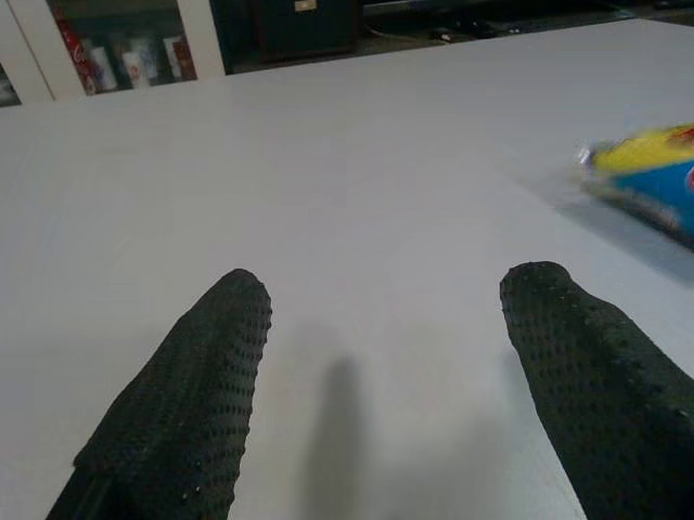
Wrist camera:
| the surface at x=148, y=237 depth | 261 mm |
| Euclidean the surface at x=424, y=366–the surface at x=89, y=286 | 173 mm |
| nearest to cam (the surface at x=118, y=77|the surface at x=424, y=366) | the surface at x=424, y=366 |
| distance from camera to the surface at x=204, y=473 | 64 mm |
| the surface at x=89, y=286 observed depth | 225 mm |
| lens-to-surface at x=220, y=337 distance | 73 mm |
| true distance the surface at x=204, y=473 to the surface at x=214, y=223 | 220 mm |
